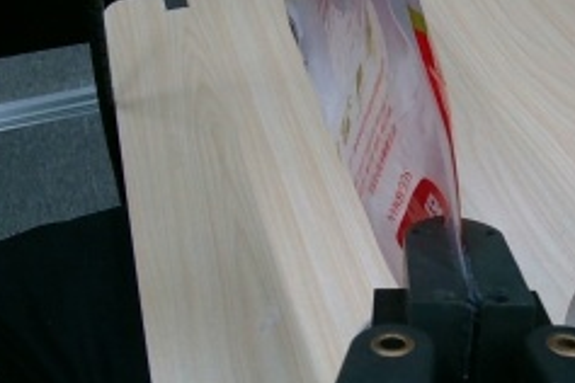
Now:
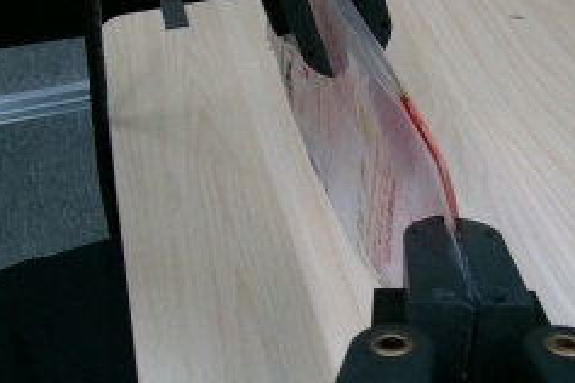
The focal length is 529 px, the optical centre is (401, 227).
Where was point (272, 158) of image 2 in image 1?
[268, 121]
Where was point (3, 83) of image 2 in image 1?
[12, 90]
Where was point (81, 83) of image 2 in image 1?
[86, 88]
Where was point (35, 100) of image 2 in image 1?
[42, 105]
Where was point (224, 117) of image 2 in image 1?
[222, 86]
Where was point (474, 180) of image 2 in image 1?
[460, 137]
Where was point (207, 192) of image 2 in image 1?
[206, 152]
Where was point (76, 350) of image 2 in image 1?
[83, 305]
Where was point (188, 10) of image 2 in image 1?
out of view
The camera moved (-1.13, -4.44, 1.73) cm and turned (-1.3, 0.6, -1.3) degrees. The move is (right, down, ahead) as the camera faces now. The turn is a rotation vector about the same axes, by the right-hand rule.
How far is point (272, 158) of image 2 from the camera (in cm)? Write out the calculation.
Match in image 1: (268, 121)
Lens distortion: small
With the camera's turn undone = (268, 121) rotated by (1.3, -0.6, 1.3) degrees = (264, 105)
Shift in y = 105 - 158 = -53 px
Pixels from centre = 105 - 227 = -122 px
Depth = (focal length * move down - pixels from centre * move ahead) / shift = (529 * (-4.44) - (-122) * 1.73) / (-53) = (-2348.76 - (-211.06)) / (-53) = -2137.7 / (-53) = 40.3 cm
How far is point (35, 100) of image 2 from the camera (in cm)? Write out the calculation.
Match in image 1: (42, 105)
Lens distortion: small
With the camera's turn undone = (42, 105) rotated by (1.3, -0.6, 1.3) degrees = (35, 83)
Shift in y = 83 - 100 = -17 px
Pixels from centre = 83 - 227 = -144 px
Depth = (focal length * move down - pixels from centre * move ahead) / shift = (529 * (-4.44) - (-144) * 1.73) / (-17) = (-2348.76 - (-249.12)) / (-17) = -2099.64 / (-17) = 123.5 cm
